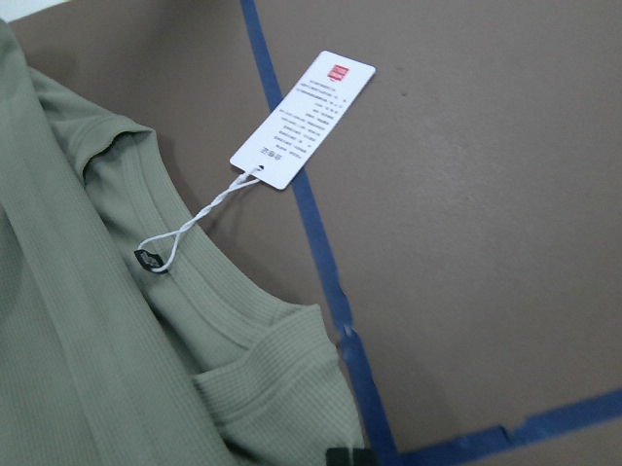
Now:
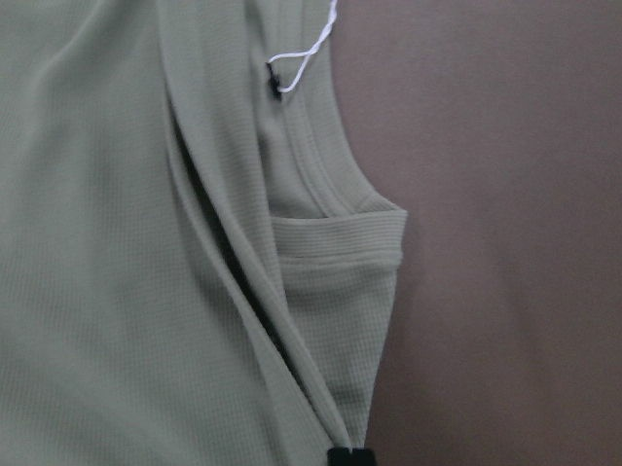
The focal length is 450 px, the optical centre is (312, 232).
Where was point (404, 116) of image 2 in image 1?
out of view
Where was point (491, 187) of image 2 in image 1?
out of view
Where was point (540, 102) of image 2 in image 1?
out of view
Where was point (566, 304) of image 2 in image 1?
out of view
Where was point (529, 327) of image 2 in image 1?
out of view
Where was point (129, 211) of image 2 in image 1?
out of view
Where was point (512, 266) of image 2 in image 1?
out of view
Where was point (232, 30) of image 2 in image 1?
out of view
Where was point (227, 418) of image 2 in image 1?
out of view
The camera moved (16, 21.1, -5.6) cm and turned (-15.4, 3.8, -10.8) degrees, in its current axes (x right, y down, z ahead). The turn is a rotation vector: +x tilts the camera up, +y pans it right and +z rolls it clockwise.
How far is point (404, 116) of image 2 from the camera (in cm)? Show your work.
Same point in image 1: out of view, so can't triangulate
Depth by eye ≈ 22.4 cm
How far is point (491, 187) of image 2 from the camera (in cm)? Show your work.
Same point in image 1: out of view, so can't triangulate
Depth by eye ≈ 21.4 cm
